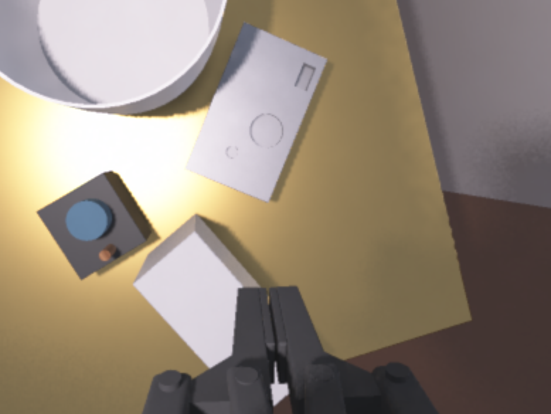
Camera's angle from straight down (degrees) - 11 degrees
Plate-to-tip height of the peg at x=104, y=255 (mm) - 28mm
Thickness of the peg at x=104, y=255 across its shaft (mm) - 9mm
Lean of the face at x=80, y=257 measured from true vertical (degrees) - 90 degrees
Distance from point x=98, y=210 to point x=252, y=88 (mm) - 170mm
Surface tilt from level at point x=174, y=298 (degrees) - 0 degrees
